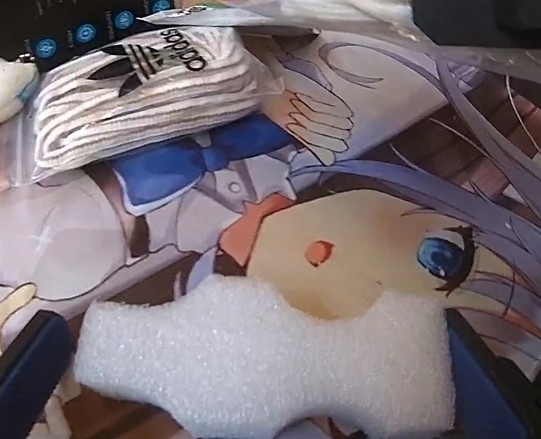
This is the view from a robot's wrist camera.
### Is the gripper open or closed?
The gripper is open, with its two jaws spread wide apart.

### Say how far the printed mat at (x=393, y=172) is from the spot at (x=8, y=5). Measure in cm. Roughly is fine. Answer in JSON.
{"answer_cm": 19}

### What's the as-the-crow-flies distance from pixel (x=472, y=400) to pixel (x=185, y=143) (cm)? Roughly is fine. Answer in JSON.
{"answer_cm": 14}

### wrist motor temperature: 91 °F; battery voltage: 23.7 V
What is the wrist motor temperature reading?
The wrist motor temperature is 91 °F.

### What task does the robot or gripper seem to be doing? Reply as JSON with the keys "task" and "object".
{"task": "picking up or putting down an object", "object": "white foam piece"}

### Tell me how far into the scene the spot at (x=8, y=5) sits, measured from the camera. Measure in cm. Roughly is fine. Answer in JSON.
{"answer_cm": 15}

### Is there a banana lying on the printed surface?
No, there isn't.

